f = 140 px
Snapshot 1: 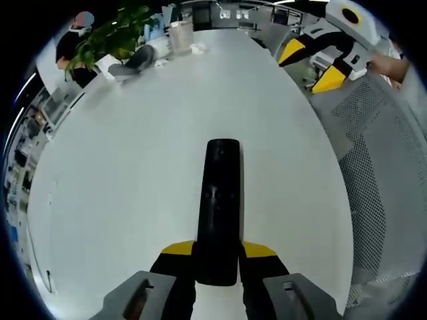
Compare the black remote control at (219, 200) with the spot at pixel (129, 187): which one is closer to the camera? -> The black remote control at (219, 200) is in front.
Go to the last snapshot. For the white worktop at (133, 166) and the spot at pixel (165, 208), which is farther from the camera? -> That would be the white worktop at (133, 166).
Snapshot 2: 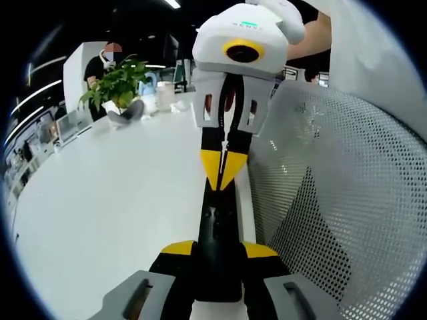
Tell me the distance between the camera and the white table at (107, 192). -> Estimated at 17.6cm.
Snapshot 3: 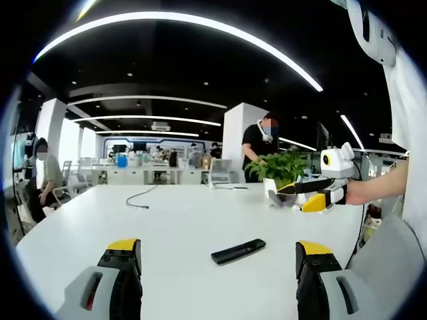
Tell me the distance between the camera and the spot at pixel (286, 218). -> That's 53.1cm.
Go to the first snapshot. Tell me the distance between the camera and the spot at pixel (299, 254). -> I'd say 11.3cm.
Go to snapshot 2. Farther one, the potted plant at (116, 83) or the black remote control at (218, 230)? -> It's the potted plant.
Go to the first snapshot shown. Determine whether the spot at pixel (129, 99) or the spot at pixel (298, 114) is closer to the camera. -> That would be the spot at pixel (298, 114).
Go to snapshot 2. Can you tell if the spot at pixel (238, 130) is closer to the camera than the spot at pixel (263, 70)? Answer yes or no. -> No.
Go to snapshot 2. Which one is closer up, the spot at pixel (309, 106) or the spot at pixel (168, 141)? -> I'd say the spot at pixel (309, 106).
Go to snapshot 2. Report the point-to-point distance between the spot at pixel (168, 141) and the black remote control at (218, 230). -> About 25.6cm.
